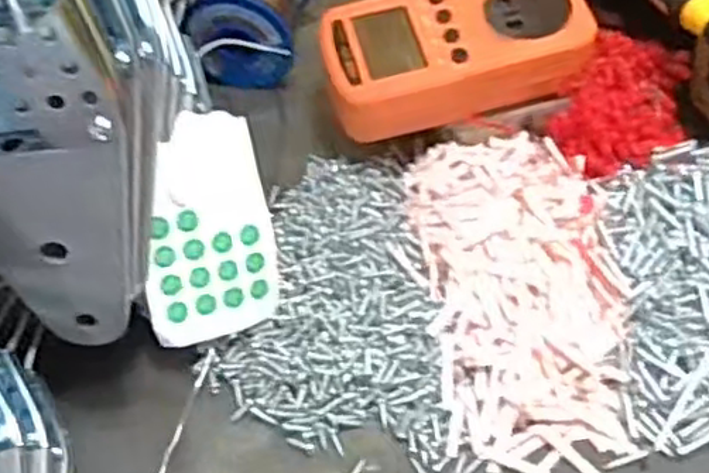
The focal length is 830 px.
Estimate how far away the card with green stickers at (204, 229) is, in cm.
36.4
